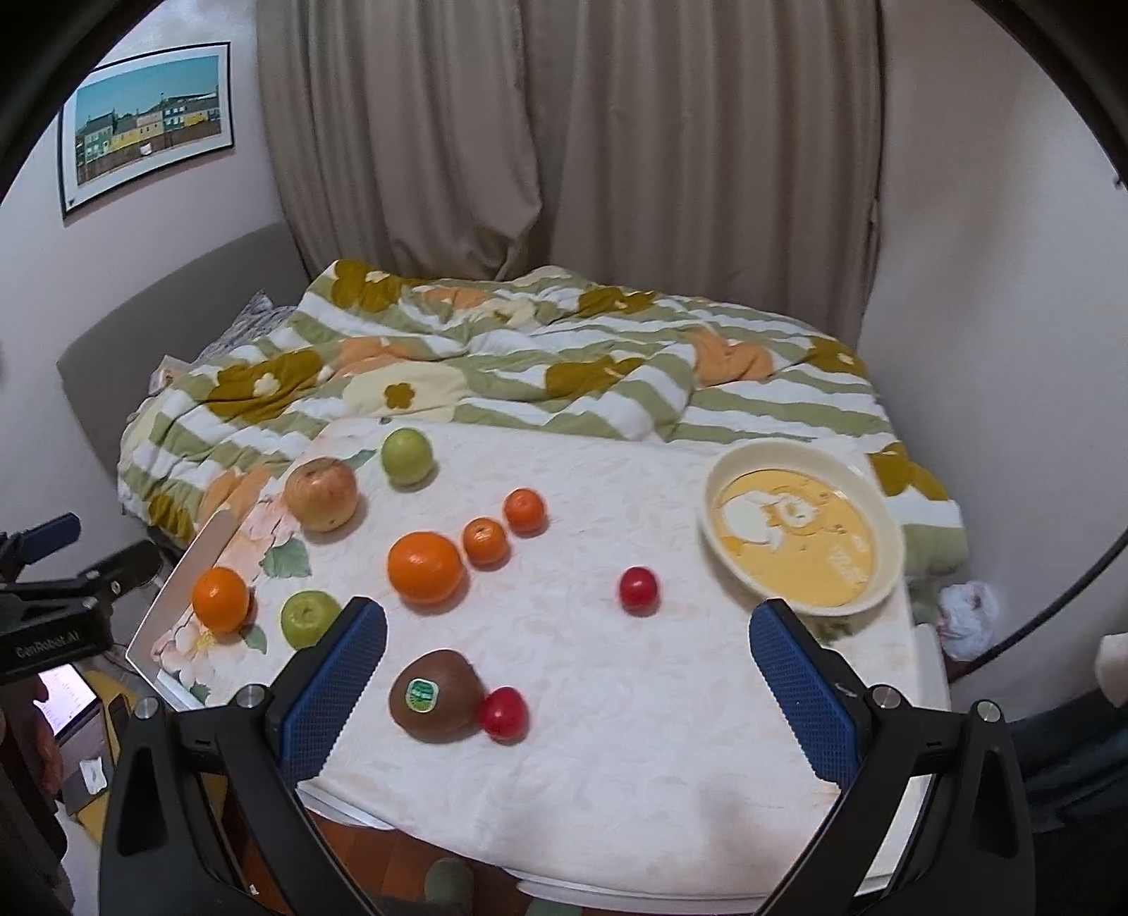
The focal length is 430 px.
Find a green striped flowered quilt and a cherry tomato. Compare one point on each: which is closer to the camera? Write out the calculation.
Green striped flowered quilt: pixel (554, 351), depth ≈ 93.6 cm
Cherry tomato: pixel (640, 583), depth ≈ 29.8 cm
Compare the depths: 29.8 < 93.6
Closer to the camera: cherry tomato
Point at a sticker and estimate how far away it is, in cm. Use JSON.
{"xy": [421, 697], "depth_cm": 21.7}
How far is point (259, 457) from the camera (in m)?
0.734
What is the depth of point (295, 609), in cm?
25.3
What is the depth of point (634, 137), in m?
1.030
